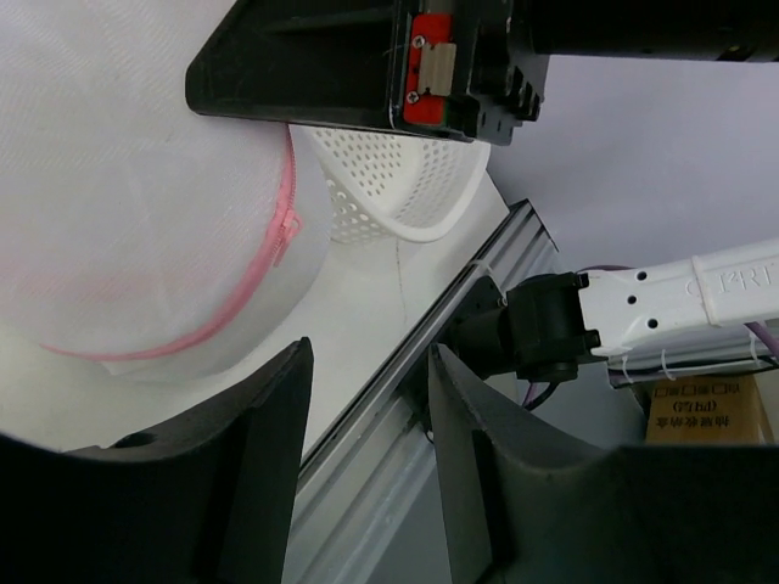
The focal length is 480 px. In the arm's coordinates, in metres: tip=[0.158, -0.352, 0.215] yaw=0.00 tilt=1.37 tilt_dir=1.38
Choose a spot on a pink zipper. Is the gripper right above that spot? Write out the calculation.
Pink zipper: at (256, 274)
Going straight down, the gripper lands at: (151, 419)
Error right in the picture ≈ -0.030 m (measured parallel to the ground, though from here the point appears right of the landing spot)
Error up in the picture ≈ 0.024 m
Picture right, in the arm's axes = (cos(yaw), sin(yaw)) = (cos(0.00), sin(0.00)) = (1.000, 0.000)
Picture up, in the arm's axes = (-sin(yaw), cos(yaw)) = (0.000, 1.000)
Move = error right · picture right + error up · picture up = -0.030 · (1.000, 0.000) + 0.024 · (0.000, 1.000) = (-0.030, 0.024) m
Target = tip + move = (0.158, -0.352) + (-0.030, 0.024) = (0.128, -0.328) m
Distance to move = √((-0.030)² + 0.024²) = 0.038 m
Lined up (within 0.02 m)? 0.038 ≥ 0.02, so no
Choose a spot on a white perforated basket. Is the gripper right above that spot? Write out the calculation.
White perforated basket: at (407, 187)
Going straight down, the gripper lands at: (151, 419)
Error right in the picture ≈ 0.194 m
Error up in the picture ≈ 0.253 m
Picture right, in the arm's axes = (cos(yaw), sin(yaw)) = (cos(0.00), sin(0.00)) = (1.000, 0.000)
Picture up, in the arm's axes = (-sin(yaw), cos(yaw)) = (0.000, 1.000)
Move = error right · picture right + error up · picture up = 0.194 · (1.000, 0.000) + 0.253 · (0.000, 1.000) = (0.194, 0.253) m
Target = tip + move = (0.158, -0.352) + (0.194, 0.253) = (0.352, -0.099) m
Distance to move = √(0.194² + 0.253²) = 0.319 m
Lined up (within 0.02 m)? 0.319 ≥ 0.02, so no
